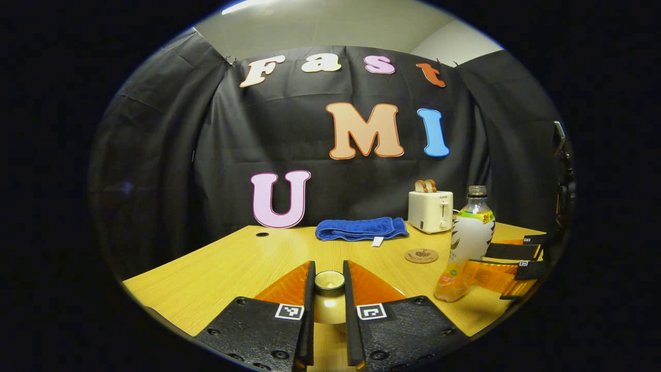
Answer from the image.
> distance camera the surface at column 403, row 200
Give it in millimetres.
Roughly 866 mm.
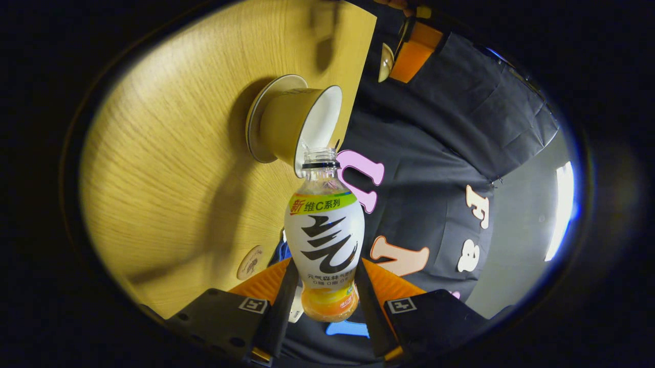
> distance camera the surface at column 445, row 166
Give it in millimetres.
Roughly 1050 mm.
